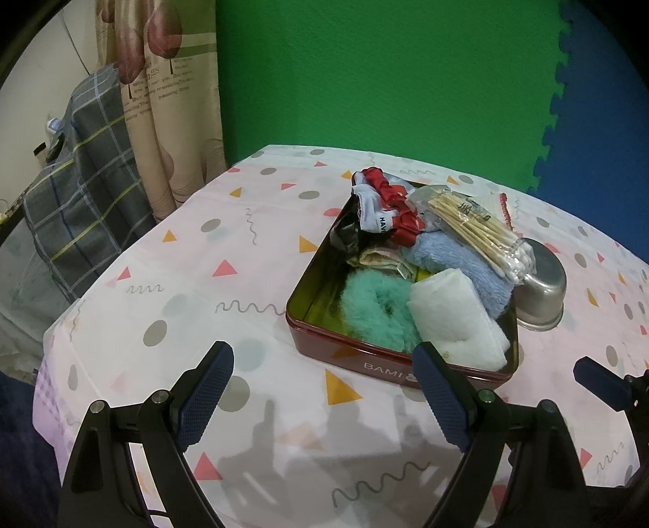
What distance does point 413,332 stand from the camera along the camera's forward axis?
181 millimetres

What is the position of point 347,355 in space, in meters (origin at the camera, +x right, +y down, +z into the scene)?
(0.017, 0.055, 0.169)

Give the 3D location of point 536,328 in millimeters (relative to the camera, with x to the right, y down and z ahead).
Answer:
(226, 55, 190)

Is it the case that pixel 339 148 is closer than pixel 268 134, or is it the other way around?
pixel 339 148

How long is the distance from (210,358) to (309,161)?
45.4 centimetres

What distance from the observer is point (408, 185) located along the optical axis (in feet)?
0.851

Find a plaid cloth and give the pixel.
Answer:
(85,191)

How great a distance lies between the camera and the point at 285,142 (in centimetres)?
55.6

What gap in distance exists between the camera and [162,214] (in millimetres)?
464

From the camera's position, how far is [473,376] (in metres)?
0.132

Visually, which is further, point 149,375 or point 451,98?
point 451,98

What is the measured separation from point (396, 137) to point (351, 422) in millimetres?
502

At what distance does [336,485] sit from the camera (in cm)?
12.7

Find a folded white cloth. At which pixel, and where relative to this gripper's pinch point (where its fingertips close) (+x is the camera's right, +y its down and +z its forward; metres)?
[454,321], offset (0.089, -0.005, 0.021)

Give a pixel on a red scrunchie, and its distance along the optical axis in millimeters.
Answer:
(402, 209), 205 millimeters

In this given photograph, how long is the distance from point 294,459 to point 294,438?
0.055 ft

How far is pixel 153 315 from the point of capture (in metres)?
0.224

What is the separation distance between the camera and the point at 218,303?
23.5 cm

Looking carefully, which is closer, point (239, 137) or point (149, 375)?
point (149, 375)

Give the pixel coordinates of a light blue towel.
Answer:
[463,268]

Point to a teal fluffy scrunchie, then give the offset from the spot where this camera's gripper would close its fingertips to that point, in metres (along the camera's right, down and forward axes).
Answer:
[373, 309], offset (0.040, -0.009, 0.064)

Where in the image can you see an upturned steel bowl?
(541, 284)

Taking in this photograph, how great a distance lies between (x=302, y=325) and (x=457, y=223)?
0.143m
